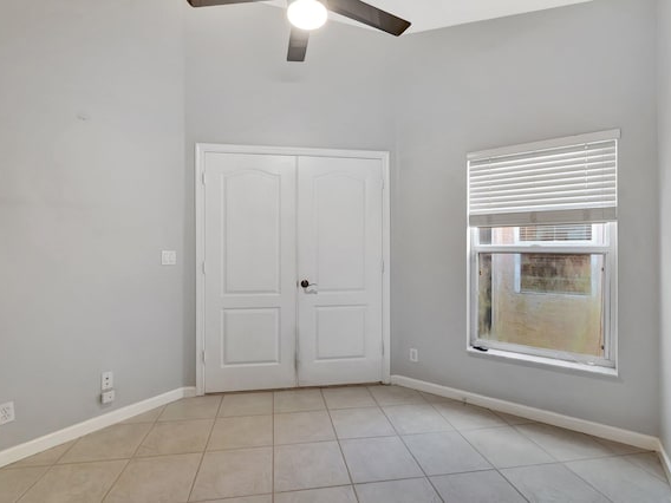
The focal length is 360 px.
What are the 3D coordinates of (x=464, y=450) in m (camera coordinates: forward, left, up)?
(2.21, -0.79, -1.22)

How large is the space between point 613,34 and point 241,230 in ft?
9.69

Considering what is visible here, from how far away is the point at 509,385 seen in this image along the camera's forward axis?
8.89 ft

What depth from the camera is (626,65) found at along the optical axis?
2286 millimetres

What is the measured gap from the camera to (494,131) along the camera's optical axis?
277cm

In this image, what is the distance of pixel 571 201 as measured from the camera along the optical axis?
248 centimetres

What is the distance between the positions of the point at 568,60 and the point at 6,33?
351 centimetres

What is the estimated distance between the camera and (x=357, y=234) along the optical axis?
10.7 feet

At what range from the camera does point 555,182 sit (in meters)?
2.53

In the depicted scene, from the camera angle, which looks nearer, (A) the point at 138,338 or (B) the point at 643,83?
(B) the point at 643,83

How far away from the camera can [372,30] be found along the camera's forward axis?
10.5ft

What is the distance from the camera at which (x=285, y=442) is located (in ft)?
7.54

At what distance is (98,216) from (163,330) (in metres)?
1.00

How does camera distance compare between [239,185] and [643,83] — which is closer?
[643,83]

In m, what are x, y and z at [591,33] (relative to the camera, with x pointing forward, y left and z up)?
(2.39, -1.68, 1.44)

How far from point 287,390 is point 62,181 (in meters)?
2.32

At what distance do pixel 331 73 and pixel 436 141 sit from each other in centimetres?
111

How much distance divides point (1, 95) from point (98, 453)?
2188 mm

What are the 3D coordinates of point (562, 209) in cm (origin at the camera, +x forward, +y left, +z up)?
(250, -156, 29)

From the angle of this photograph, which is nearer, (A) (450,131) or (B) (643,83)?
(B) (643,83)

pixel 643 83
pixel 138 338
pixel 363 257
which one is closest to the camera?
pixel 643 83

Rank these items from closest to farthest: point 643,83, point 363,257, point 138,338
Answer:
1. point 643,83
2. point 138,338
3. point 363,257

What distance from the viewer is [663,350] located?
2.12 meters
